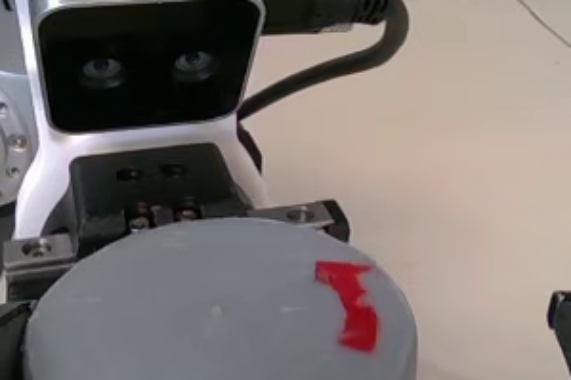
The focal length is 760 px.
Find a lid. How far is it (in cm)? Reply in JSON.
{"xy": [222, 365], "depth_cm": 8.4}
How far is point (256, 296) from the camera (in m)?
0.093
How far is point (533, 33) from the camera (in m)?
0.561
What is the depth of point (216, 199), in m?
0.156
